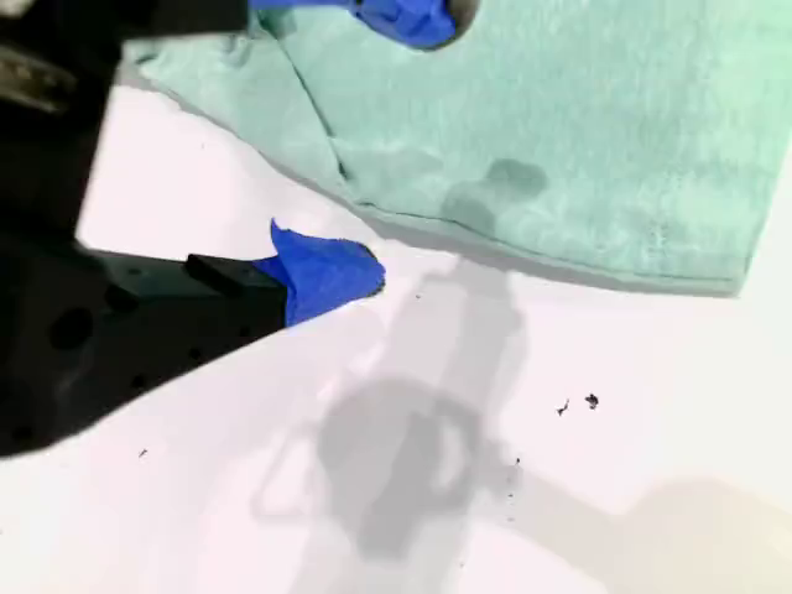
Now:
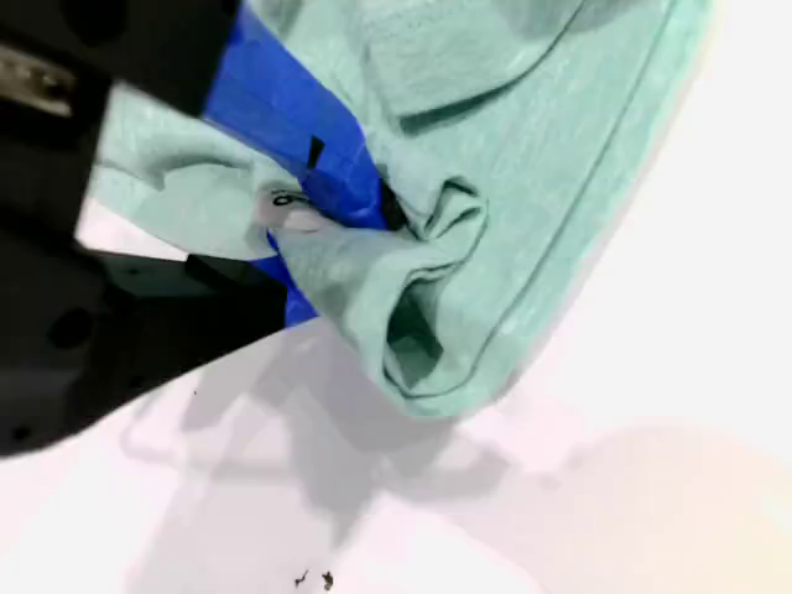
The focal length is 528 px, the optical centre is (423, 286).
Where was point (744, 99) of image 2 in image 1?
out of view
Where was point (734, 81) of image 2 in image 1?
out of view
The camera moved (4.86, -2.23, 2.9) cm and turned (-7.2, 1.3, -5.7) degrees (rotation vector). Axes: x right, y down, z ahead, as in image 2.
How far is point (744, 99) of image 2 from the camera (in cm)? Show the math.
Match in image 1: out of view, so can't triangulate
Depth by eye ≈ 11.2 cm
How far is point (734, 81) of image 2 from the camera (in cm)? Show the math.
Match in image 1: out of view, so can't triangulate
Depth by eye ≈ 11.2 cm
